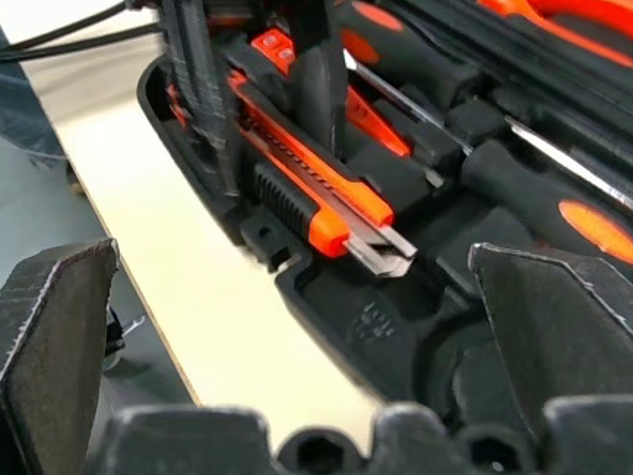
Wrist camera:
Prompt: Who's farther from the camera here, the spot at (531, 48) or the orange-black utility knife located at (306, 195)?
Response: Looks like the spot at (531, 48).

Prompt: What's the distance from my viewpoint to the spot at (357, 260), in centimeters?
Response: 19.6 cm from the camera.

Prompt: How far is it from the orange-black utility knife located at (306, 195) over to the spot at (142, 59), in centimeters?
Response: Best guess: 16.9 cm.

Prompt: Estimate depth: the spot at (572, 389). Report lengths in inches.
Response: The spot at (572, 389) sits about 3.1 in away.

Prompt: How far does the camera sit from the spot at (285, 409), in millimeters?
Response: It's about 197 mm away.

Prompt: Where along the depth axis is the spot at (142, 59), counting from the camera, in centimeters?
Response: Depth: 31.8 cm.

